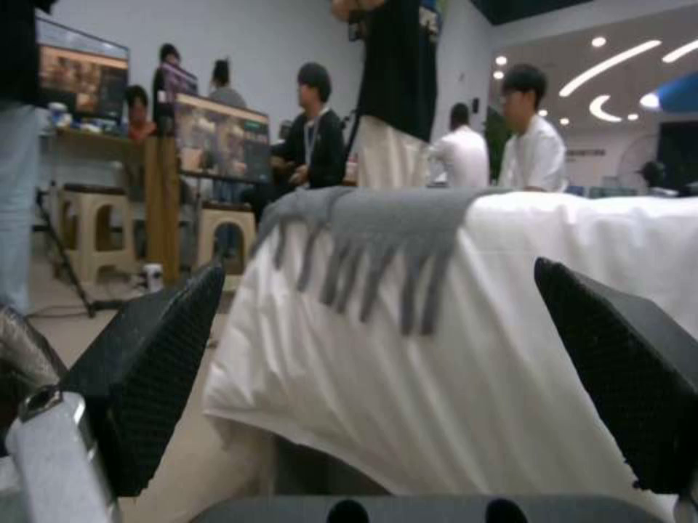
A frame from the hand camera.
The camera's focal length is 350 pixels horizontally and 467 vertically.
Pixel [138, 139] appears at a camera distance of 280.0 cm.
